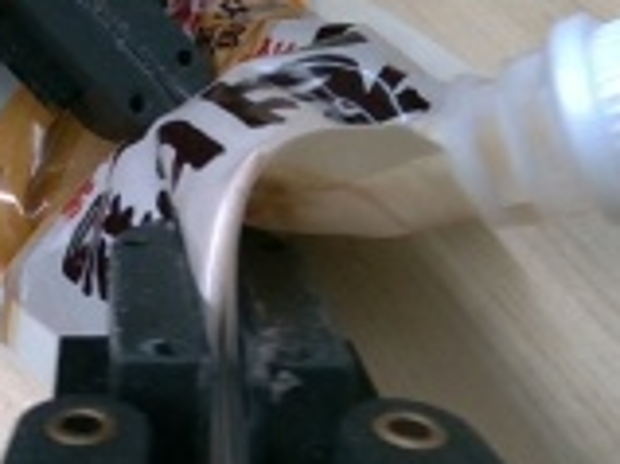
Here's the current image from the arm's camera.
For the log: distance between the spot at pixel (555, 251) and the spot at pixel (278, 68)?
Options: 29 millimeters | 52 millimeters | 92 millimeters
52 millimeters
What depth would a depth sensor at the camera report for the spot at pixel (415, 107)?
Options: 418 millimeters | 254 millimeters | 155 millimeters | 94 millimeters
94 millimeters
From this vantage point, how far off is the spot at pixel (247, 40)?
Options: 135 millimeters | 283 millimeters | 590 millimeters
135 millimeters
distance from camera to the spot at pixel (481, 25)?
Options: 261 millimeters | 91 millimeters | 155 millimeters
155 millimeters
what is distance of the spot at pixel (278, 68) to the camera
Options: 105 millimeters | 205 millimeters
105 millimeters
